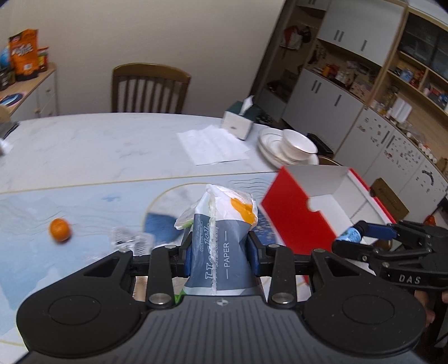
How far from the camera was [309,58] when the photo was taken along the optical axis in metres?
2.17

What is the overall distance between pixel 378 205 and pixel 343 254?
0.38m

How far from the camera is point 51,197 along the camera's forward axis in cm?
29.9

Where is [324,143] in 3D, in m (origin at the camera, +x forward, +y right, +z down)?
(2.156, 1.157, -0.500)

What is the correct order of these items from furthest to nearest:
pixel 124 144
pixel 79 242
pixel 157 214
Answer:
pixel 124 144 → pixel 157 214 → pixel 79 242

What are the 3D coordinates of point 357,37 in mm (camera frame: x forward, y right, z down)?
(1459, 1455, -1607)

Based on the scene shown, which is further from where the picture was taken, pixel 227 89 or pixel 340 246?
pixel 227 89

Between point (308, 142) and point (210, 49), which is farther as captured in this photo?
point (210, 49)

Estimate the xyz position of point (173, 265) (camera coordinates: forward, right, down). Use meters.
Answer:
(0.099, -0.024, 0.040)

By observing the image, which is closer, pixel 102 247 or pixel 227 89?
pixel 102 247

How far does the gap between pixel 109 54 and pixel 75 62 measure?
0.670 feet

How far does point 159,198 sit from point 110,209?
3.82 inches

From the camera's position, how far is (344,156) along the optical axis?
6.358ft

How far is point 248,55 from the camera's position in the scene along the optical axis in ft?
3.90

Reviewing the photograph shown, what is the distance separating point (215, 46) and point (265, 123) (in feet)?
5.92

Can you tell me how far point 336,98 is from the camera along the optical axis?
1.92m

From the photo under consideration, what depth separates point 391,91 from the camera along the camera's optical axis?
4.972 ft

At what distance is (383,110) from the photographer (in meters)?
1.58

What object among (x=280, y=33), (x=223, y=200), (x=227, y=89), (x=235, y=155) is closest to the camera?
(x=223, y=200)

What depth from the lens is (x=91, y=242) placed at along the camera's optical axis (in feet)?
0.90

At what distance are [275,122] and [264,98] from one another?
465 millimetres

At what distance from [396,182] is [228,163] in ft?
5.94

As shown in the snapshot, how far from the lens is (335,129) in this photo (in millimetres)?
1989
